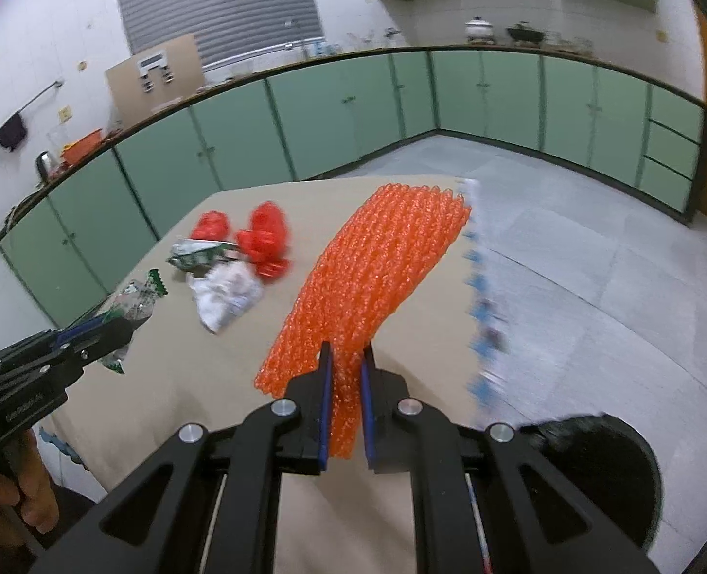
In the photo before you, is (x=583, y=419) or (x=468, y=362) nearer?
(x=468, y=362)

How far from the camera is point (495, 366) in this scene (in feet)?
0.663

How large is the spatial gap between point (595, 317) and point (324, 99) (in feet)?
5.578

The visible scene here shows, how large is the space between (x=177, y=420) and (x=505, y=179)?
1.740 metres

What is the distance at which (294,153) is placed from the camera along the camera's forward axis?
1576 millimetres

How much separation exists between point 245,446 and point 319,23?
2.554 m

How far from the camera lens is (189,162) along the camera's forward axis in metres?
1.243

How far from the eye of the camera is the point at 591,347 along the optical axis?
65.6cm

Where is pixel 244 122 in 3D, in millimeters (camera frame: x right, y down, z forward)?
(-568, -856, 1311)

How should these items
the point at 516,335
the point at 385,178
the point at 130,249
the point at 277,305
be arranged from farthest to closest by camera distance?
the point at 130,249 > the point at 516,335 > the point at 385,178 > the point at 277,305

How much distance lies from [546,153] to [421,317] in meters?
1.959

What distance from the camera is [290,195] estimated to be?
0.494 meters

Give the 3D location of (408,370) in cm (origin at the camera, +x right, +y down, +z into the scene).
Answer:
(4.2, 6.3, 21.8)

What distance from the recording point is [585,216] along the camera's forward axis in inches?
42.59

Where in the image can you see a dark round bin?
(602,465)

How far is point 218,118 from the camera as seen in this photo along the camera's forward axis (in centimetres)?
121.6

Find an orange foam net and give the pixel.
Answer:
[373,270]

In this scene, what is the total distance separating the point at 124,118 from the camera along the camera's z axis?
3.406 feet
